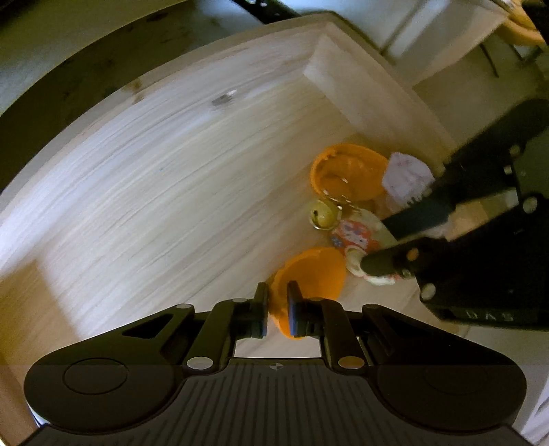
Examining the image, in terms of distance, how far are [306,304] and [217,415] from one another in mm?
68

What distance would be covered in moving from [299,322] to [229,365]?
4.8cm

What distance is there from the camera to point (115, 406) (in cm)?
3.7

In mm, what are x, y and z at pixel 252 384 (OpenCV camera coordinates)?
(-6, 37, 52)

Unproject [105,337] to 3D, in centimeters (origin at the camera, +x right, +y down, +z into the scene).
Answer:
(-5.4, 3.4, 6.1)

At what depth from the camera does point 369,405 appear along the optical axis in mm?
44

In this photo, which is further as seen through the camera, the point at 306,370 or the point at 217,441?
the point at 306,370

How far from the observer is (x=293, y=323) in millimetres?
103

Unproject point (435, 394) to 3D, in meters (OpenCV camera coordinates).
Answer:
(0.037, 0.039, 0.041)

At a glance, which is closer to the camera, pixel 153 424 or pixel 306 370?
pixel 153 424

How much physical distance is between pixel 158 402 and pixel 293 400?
0.030 m

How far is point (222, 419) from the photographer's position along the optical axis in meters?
0.041

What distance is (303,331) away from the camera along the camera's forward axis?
102 mm

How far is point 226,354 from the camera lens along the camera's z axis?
2.63 inches

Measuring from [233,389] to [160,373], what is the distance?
0.76 inches

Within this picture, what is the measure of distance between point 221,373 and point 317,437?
0.097 ft

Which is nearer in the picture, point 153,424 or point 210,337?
point 153,424

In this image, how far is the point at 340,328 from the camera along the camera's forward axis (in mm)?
78

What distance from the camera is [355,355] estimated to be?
62 millimetres

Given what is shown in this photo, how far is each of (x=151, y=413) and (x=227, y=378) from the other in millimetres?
22

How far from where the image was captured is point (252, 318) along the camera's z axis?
97 millimetres
